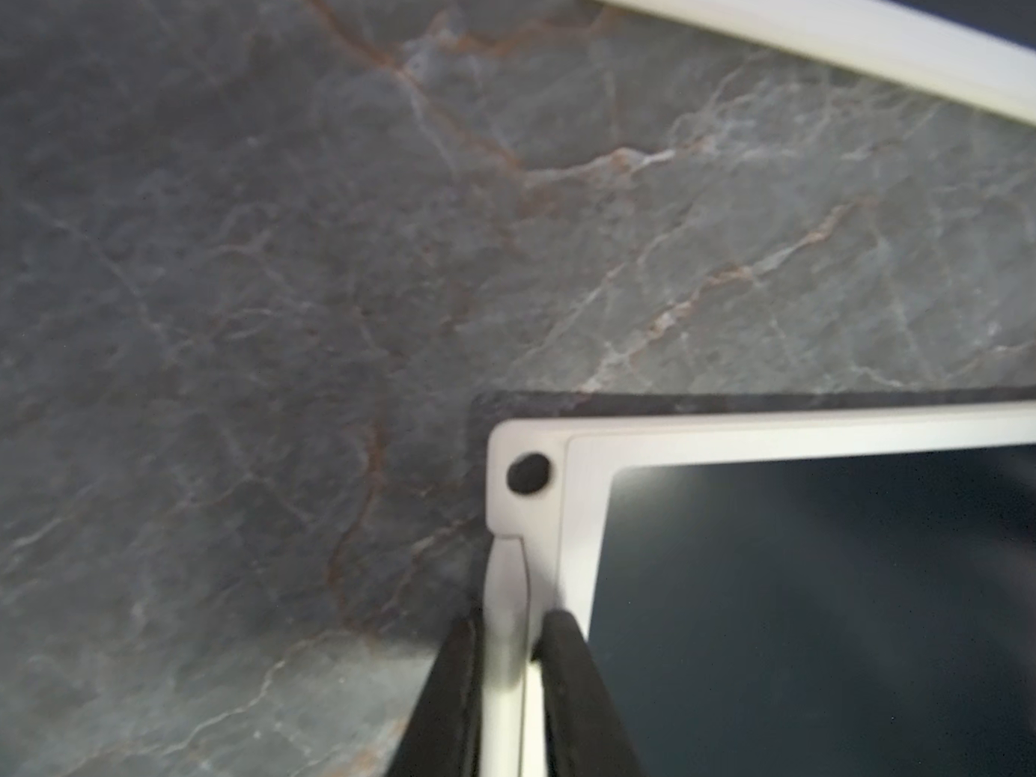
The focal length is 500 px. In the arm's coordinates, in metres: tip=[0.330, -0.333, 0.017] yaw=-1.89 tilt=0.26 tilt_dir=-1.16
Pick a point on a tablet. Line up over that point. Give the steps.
Tablet: at (866, 598)
Where the gripper would land: (497, 641)
Offset right in the picture ≈ 0.078 m
Offset up in the picture ≈ -0.001 m
Picture right, in the arm's axes = (cos(yaw), sin(yaw)) = (cos(-1.89), sin(-1.89)) = (-0.314, -0.949)
Picture up, in the arm's axes = (-sin(yaw), cos(yaw)) = (0.949, -0.314)
Move = offset right × picture right + offset up × picture up = 0.078 × (-0.314, -0.949) + (-0.001) × (0.949, -0.314) = (-0.025, -0.074) m
Target = tip + move = (0.330, -0.333) + (-0.025, -0.074) = (0.305, -0.407) m
Distance to move = √((-0.025)² + (-0.074)²) = 0.078 m
Already lined up (within 0.02 m)? 0.078 ≥ 0.02, so no
